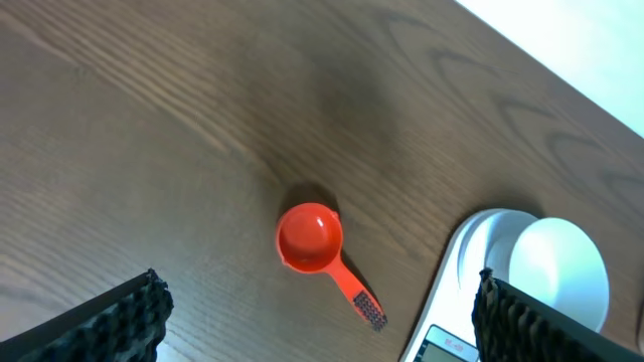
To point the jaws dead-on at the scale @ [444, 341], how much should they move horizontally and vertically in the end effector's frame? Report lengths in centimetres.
right 12.3 centimetres / down 22.2 centimetres
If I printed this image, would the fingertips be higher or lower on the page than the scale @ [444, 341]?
higher
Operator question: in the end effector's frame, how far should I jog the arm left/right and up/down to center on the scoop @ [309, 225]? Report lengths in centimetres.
left 1.5 centimetres / down 11.1 centimetres
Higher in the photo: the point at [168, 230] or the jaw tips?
the point at [168, 230]
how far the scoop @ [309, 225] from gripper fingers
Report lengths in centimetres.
23.1 centimetres
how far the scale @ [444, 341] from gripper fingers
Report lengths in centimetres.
29.8 centimetres
